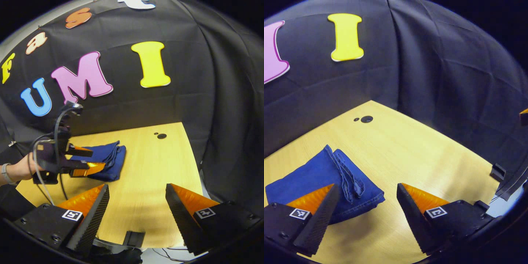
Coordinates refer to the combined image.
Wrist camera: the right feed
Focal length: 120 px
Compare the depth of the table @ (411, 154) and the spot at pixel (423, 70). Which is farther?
spot at pixel (423, 70)
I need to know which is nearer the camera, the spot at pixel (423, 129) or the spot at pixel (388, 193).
spot at pixel (388, 193)
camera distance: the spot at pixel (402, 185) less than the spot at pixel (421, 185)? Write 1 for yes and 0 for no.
1
